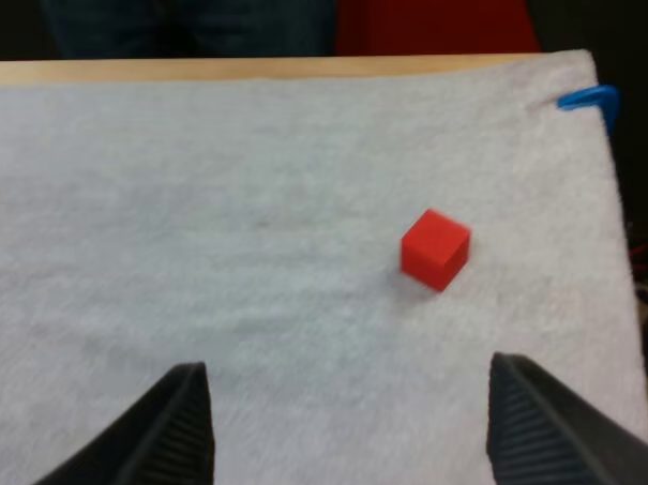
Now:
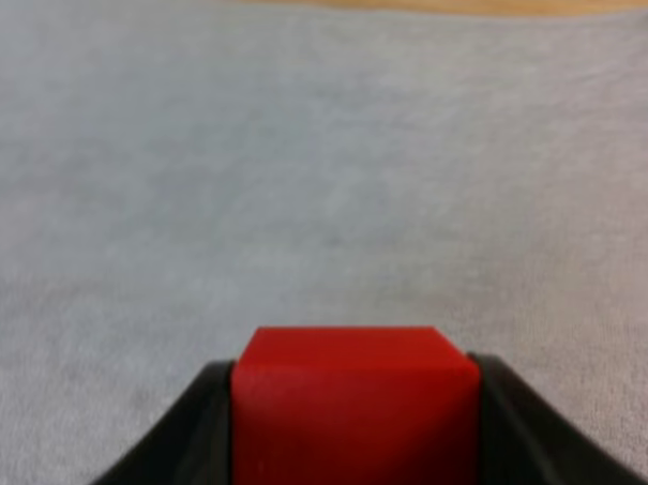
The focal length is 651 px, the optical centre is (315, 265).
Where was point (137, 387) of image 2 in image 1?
[94, 333]
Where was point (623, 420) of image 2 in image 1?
[494, 332]
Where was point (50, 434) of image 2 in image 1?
[20, 370]
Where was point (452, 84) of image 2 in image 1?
[354, 120]
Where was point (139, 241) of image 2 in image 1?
[108, 235]
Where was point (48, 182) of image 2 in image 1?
[44, 202]
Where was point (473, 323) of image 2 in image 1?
[369, 272]
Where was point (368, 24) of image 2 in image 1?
[292, 89]
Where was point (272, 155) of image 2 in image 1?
[215, 173]
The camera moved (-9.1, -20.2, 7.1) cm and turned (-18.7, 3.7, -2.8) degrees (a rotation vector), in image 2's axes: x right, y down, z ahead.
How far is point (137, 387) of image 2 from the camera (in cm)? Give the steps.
Same point in image 1: (94, 333)
Lens distortion: small
With the camera's turn undone = (94, 333) rotated by (18.7, -3.7, 2.8) degrees = (42, 104)
Disparity in y = 104 - 387 = -283 px
Pixels from centre = 104 - 265 = -161 px
Depth = (focal length * move down - pixels from centre * move ahead) / disparity = (651 * (-20.2) - (-161) * 7.1) / (-283) = (-13150.2 - (-1143.1)) / (-283) = -12007.1 / (-283) = 42.4 cm
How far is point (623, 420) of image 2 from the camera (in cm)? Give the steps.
Same point in image 1: (494, 332)
Lens distortion: small
With the camera's turn undone = (494, 332) rotated by (18.7, -3.7, 2.8) degrees = (454, 125)
Disparity in y = 125 - 420 = -295 px
Pixels from centre = 125 - 265 = -140 px
Depth = (focal length * move down - pixels from centre * move ahead) / disparity = (651 * (-20.2) - (-140) * 7.1) / (-295) = (-13150.2 - (-994)) / (-295) = -12156.2 / (-295) = 41.2 cm
